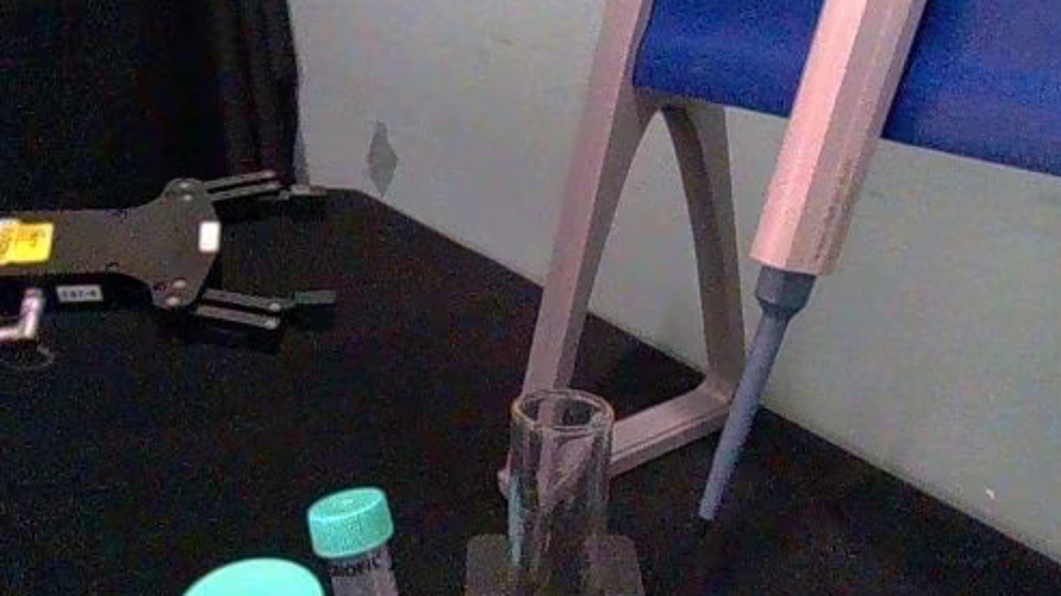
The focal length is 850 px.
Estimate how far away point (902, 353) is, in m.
0.429
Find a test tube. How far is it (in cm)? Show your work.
Position in the image: (556, 412)
Edge pixels: (511, 558), (599, 563)
Size in pixels = √((599 − 511)² + (563 − 558)²) = 88 px
Actual size ≈ 1.5 cm
Depth = focal length × actual size / size in pixels = 850 × 1.5 / 88 = 14.5 cm
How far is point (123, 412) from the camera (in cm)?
50.9
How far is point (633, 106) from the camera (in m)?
0.371
